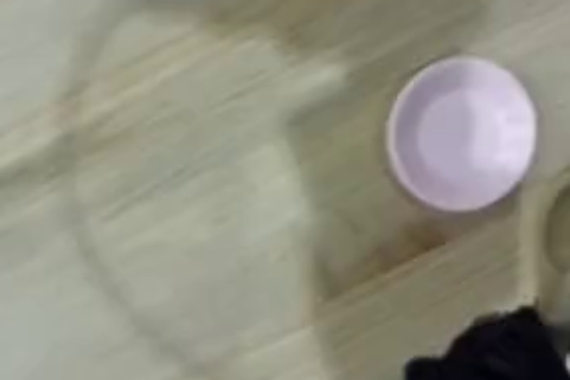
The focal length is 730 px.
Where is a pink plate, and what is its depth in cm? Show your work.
Location: (462, 121)
Edge pixels: (407, 189), (517, 80)
Size in pixels = sqrt((517 - 407)^2 + (189 - 80)^2) = 155 px
Actual size ≈ 8.0 cm
Distance = focal length * actual size / size in pixels = 730 * 8.0 / 155 = 37.7 cm
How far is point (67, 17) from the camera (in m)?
0.362
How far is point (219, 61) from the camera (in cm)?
37.4
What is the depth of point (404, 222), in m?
0.404
